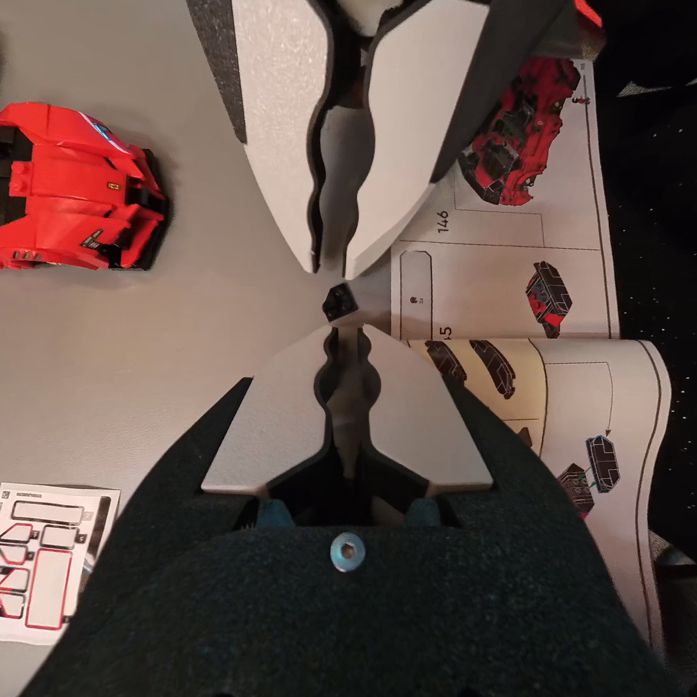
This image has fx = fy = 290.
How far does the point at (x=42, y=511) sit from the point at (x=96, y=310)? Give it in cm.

9.6cm

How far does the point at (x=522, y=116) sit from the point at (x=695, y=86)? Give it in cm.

8.6cm

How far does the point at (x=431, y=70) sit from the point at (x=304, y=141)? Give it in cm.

4.1cm

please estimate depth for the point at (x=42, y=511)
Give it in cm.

13.5cm

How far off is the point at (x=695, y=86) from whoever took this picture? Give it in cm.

15.7cm

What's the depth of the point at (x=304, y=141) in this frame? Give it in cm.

9.5cm

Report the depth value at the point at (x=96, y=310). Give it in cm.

14.5cm

